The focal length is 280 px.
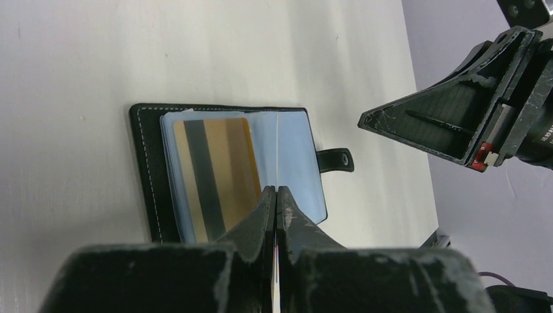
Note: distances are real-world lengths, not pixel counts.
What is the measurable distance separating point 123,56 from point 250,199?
106 mm

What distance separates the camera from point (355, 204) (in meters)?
0.318

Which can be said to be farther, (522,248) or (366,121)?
(522,248)

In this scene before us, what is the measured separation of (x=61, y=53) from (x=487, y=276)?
0.814 metres

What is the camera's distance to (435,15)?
25.92 inches

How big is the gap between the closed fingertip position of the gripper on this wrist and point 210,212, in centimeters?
4.0

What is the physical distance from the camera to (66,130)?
0.394 ft

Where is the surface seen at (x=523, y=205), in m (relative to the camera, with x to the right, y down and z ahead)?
(0.502, 0.099, 0.577)

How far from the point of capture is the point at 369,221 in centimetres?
34.0

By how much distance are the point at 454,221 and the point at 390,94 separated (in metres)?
0.388

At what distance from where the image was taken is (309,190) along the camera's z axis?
236mm

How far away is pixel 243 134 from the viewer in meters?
0.184

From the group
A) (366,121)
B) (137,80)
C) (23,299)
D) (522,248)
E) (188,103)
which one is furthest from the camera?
(522,248)

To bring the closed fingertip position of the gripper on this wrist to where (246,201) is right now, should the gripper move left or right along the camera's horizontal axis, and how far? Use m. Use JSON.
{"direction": "left", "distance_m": 0.020}

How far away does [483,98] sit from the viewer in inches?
8.09

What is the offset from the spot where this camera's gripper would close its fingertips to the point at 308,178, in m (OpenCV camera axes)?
(0.025, 0.000, 0.089)

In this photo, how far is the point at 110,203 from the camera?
129 mm

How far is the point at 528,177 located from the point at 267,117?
0.632 meters

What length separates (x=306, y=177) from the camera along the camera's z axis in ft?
0.777

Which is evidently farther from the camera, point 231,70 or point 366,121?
point 366,121

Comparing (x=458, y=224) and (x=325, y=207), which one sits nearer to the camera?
(x=325, y=207)

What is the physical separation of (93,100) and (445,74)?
2.375 feet

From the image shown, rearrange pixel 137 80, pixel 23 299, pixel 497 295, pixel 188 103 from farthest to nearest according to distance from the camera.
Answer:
pixel 497 295, pixel 188 103, pixel 137 80, pixel 23 299

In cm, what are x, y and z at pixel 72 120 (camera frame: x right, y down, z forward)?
(-9.1, -1.6, 12.2)

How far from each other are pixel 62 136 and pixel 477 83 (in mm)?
255

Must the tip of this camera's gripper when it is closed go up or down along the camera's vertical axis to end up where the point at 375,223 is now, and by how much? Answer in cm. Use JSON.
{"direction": "down", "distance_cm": 6.4}

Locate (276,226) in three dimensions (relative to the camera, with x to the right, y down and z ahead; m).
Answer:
(-0.001, 0.023, 0.093)
